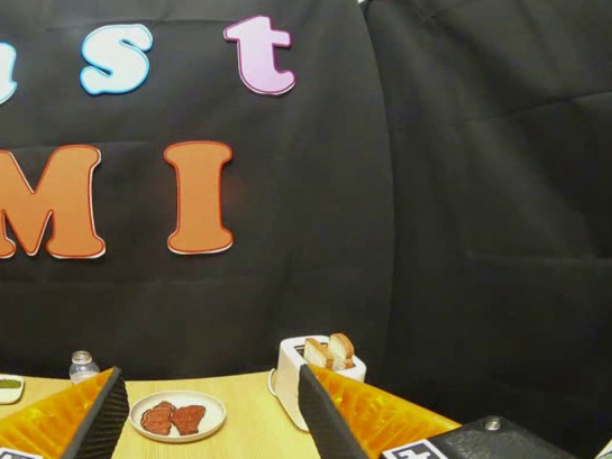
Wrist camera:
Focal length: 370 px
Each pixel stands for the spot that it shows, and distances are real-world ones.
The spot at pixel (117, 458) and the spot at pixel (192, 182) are 0.72 meters apart.
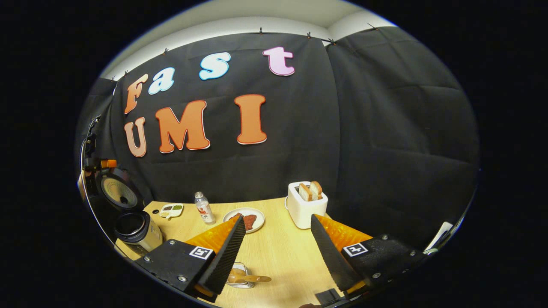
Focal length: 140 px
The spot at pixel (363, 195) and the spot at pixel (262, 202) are 0.60 meters apart.
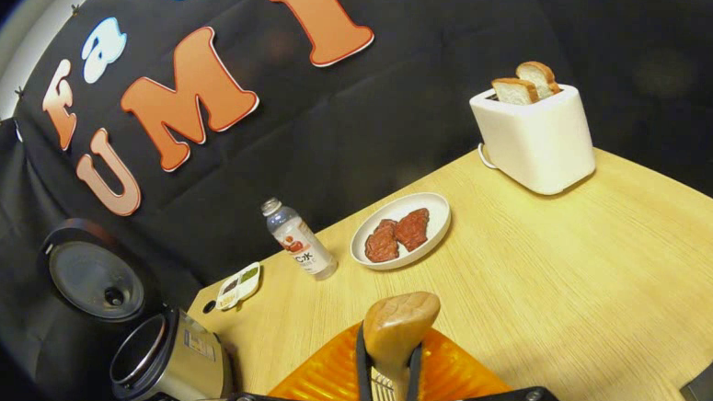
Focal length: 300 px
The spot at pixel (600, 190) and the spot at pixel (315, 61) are 0.65 meters apart.
